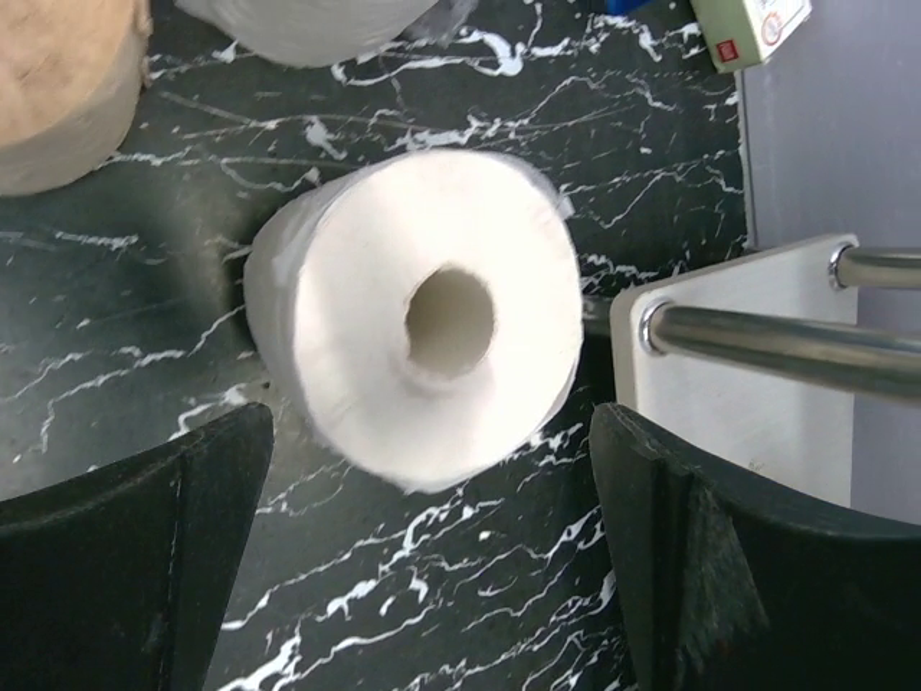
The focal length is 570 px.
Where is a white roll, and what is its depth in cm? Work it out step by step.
Location: (418, 382)
Endpoints: (366, 168), (486, 468)
Size in pixels = sqrt((486 - 366)^2 + (468 - 168)^2) = 323 px
True size: about 10.8 cm
Distance = focal length * true size / size in pixels = 570 * 10.8 / 323 = 19.1 cm
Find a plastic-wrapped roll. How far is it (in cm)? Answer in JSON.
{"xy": [72, 56], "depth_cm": 12.6}
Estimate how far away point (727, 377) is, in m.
0.320
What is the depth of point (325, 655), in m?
0.301
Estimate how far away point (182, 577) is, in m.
0.097
